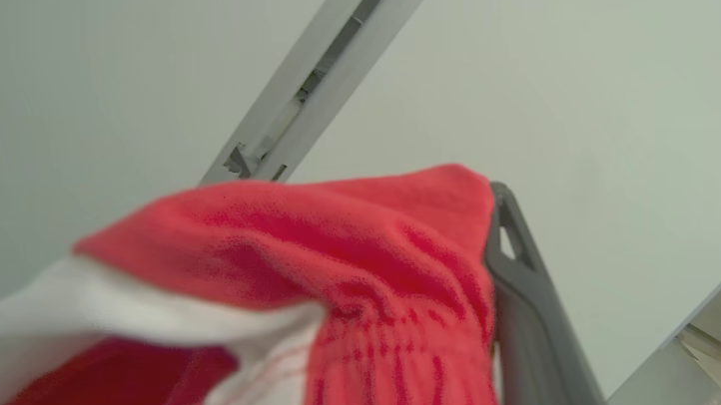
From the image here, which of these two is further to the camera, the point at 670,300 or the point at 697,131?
the point at 670,300

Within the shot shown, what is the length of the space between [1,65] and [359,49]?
1.125ft

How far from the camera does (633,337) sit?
1025 millimetres

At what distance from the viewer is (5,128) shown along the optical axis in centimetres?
55.3

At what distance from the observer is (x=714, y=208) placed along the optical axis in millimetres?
851

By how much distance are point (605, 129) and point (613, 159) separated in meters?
0.064

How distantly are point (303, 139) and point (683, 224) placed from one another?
739mm

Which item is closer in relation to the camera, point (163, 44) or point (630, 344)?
point (163, 44)

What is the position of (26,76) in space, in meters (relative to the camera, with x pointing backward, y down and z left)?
(-0.528, -0.124, 0.320)

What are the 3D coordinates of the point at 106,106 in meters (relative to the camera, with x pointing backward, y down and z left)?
(-0.558, -0.102, 0.260)

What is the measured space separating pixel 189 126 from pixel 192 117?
0.011 m

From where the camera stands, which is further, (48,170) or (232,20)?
(48,170)

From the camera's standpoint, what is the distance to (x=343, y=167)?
2.135 ft

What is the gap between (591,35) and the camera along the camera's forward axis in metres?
0.601

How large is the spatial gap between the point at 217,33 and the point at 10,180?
267 mm

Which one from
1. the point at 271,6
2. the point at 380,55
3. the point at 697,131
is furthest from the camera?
the point at 697,131

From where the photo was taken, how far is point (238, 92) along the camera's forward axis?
0.577 metres

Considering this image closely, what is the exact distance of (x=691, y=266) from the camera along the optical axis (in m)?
0.936

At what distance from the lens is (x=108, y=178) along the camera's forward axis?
1.982 ft

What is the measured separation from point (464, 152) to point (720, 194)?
571 millimetres

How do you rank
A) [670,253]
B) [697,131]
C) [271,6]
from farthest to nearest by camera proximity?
[670,253] → [697,131] → [271,6]

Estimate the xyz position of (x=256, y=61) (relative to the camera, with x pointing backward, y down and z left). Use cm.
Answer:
(-56.1, -15.6, 11.3)

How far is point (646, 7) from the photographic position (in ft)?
1.933
